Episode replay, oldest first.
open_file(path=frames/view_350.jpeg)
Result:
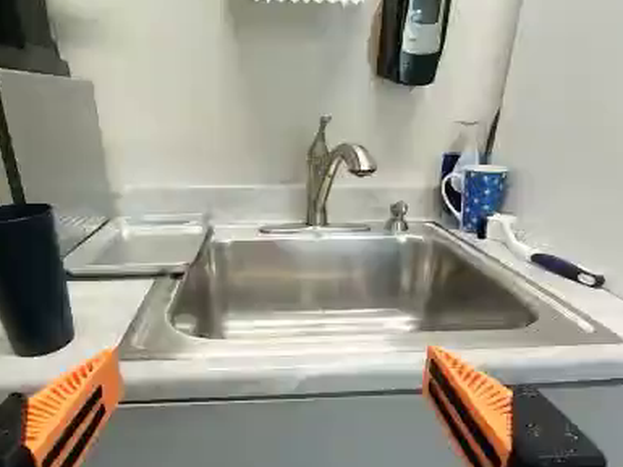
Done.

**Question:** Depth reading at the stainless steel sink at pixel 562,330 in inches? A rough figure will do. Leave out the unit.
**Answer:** 21

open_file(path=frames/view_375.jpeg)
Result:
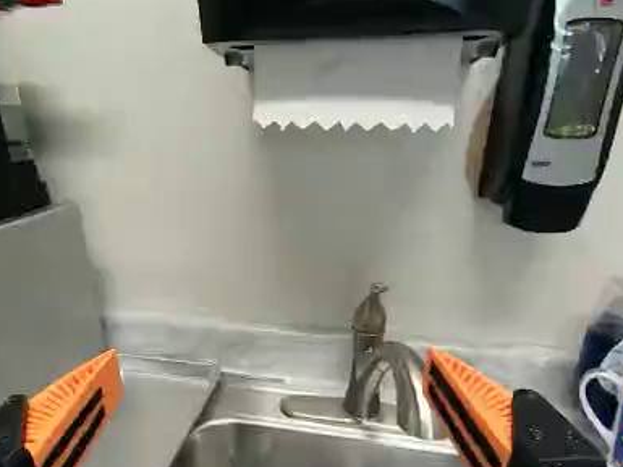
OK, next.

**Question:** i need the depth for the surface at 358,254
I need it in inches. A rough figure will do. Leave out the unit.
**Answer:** 26

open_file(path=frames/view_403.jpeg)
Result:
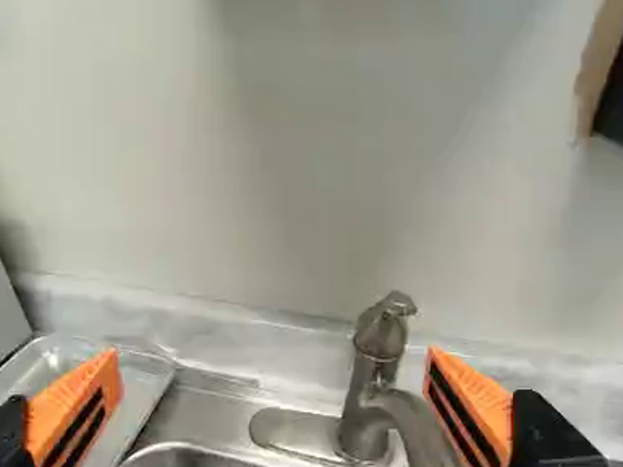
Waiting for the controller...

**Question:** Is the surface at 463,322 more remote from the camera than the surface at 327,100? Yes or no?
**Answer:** Yes

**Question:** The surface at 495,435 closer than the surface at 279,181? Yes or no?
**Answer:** Yes

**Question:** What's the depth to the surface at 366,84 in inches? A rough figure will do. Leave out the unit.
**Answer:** 15

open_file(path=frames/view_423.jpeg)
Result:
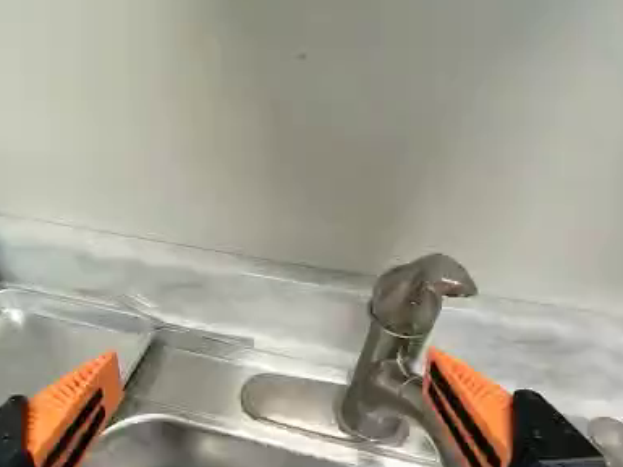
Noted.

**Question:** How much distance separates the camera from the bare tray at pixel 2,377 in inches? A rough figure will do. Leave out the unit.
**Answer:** 15

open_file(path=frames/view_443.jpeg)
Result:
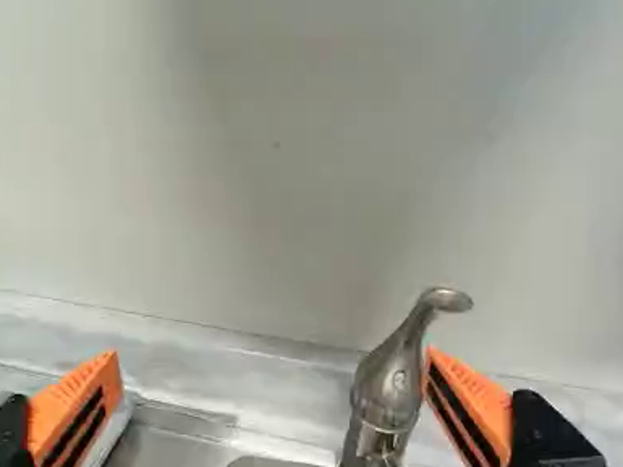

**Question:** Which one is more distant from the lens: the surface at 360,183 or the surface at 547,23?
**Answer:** surface at 360,183

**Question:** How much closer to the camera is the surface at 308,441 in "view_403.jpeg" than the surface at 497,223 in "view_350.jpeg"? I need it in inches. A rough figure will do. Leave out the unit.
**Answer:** 18

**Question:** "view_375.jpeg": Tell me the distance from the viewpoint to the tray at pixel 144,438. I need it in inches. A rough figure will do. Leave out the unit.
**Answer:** 21

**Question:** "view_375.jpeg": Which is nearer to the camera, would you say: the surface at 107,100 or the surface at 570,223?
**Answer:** surface at 570,223

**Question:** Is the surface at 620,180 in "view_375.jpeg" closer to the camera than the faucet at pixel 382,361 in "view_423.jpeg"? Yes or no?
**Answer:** No

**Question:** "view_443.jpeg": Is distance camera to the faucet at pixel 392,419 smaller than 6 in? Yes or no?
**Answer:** No

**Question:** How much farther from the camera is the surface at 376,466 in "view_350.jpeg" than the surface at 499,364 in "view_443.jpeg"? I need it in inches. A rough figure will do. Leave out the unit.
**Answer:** 5

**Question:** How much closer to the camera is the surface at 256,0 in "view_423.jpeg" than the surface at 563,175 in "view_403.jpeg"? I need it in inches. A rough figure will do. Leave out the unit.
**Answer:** 4

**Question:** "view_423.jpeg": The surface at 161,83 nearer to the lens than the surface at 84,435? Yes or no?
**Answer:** No

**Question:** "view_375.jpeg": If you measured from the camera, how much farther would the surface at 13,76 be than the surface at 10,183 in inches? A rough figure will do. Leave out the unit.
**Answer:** 5

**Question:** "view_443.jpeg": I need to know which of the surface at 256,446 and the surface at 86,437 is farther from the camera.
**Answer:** surface at 256,446

